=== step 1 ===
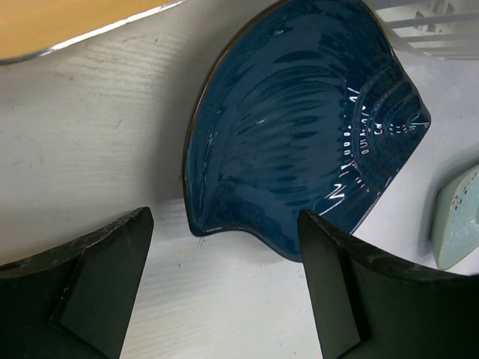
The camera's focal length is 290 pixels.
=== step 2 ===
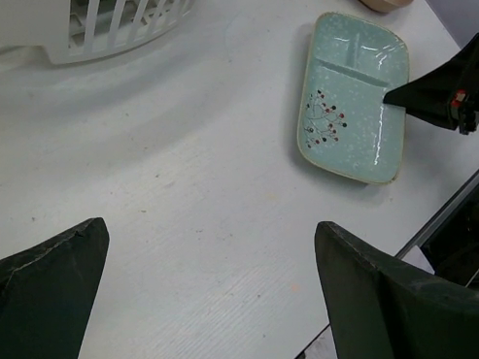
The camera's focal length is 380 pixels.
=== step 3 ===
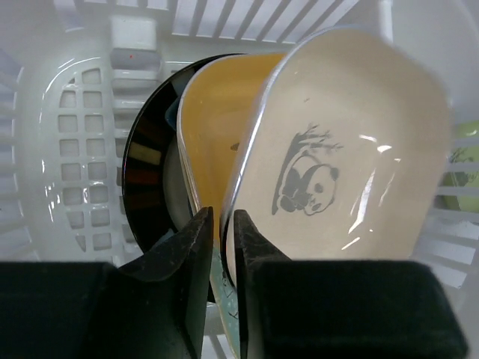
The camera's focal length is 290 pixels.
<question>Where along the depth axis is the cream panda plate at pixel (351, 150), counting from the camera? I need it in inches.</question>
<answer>8.1</answer>
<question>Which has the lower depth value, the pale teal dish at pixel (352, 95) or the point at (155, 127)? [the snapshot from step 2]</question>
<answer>point at (155, 127)</answer>
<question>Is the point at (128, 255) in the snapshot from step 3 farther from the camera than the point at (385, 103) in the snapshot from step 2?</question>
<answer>No.</answer>
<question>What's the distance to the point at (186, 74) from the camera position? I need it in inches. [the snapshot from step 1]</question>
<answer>5.9</answer>
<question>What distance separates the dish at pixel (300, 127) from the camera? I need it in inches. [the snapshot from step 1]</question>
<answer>7.2</answer>
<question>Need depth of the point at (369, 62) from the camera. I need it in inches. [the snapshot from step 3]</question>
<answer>7.1</answer>
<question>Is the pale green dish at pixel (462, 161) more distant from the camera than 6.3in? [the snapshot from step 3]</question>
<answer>Yes.</answer>
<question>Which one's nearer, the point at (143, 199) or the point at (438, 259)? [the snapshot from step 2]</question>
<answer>point at (143, 199)</answer>
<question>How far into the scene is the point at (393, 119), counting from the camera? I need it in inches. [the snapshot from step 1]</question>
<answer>8.6</answer>
